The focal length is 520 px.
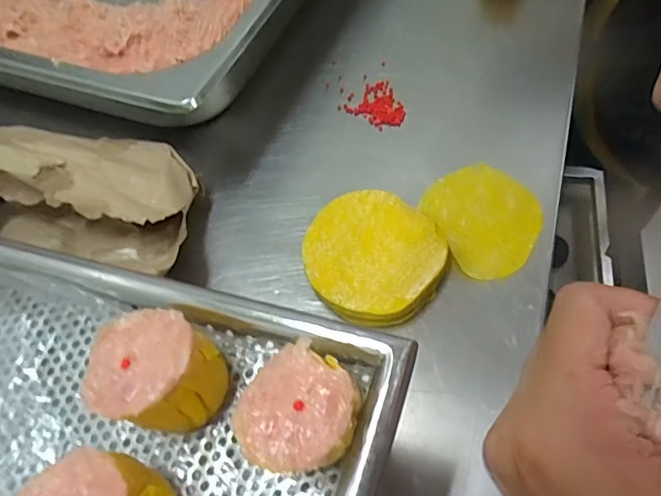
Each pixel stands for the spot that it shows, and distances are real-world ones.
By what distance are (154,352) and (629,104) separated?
23.63 inches

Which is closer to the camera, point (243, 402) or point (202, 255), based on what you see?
point (243, 402)

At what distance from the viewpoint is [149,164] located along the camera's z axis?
0.32 meters

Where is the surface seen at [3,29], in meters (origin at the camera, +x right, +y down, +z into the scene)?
(-0.245, -0.165, 0.421)

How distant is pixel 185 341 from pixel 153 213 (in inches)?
5.58

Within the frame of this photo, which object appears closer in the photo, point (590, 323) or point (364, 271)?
point (590, 323)

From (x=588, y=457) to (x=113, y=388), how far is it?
0.14 metres

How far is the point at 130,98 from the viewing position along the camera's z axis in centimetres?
30.8

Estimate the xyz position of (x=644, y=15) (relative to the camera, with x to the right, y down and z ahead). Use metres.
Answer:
(0.346, -0.257, 0.553)

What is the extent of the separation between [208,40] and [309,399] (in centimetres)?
28.5

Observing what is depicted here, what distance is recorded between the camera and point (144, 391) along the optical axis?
0.16m

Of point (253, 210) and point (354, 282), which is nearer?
point (354, 282)

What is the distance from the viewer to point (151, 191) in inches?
12.06

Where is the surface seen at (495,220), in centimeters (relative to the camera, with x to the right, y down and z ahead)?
(9.9, -1.6, 30.6)

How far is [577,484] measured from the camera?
0.415 feet

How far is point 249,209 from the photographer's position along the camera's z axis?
33.4 cm

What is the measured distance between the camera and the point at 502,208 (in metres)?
0.31

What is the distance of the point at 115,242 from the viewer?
11.95 inches

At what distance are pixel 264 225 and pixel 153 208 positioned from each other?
65mm

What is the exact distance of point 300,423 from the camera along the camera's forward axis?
149mm

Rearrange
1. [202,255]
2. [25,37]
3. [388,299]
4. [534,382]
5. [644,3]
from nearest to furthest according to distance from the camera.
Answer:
[534,382] < [388,299] < [202,255] < [25,37] < [644,3]

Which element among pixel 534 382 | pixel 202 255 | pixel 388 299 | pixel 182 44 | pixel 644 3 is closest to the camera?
pixel 534 382

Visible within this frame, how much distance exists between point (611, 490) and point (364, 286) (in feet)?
0.54
